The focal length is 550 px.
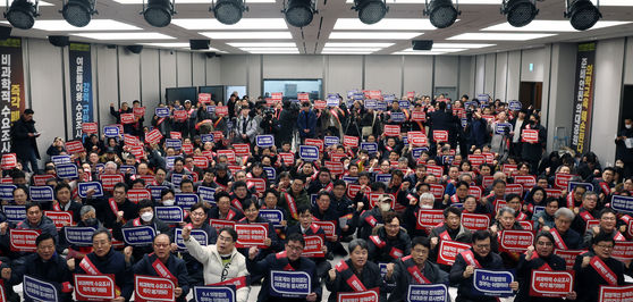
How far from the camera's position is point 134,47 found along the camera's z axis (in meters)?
17.5

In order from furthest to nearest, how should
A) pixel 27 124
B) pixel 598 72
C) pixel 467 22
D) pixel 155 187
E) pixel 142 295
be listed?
pixel 598 72, pixel 27 124, pixel 467 22, pixel 155 187, pixel 142 295

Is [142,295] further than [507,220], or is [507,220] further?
[507,220]

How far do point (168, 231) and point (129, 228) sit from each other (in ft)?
1.90

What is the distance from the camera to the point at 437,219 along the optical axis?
742 centimetres

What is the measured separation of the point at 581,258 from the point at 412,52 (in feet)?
60.6

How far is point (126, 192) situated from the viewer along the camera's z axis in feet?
26.5

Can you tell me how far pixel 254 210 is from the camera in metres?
6.86

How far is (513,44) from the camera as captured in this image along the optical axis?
54.5 feet

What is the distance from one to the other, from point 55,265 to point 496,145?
455 inches

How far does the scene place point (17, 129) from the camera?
12.1m

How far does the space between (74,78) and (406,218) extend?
1098cm

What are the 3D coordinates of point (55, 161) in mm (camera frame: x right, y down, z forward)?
(-5062, 208, 10437)

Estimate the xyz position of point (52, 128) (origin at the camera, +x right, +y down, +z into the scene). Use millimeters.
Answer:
(-6917, -580, 14148)

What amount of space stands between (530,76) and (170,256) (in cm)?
1575

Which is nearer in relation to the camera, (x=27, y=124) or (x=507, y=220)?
(x=507, y=220)

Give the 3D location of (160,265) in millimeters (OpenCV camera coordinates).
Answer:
(-1598, 1167, 5547)

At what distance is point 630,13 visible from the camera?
8.61 meters

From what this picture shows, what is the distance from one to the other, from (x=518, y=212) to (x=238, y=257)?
404 centimetres

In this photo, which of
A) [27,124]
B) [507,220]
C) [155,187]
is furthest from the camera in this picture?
[27,124]

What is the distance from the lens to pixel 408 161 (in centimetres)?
1162

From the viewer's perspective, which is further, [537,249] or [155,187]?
[155,187]

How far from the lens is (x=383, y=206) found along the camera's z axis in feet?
24.7
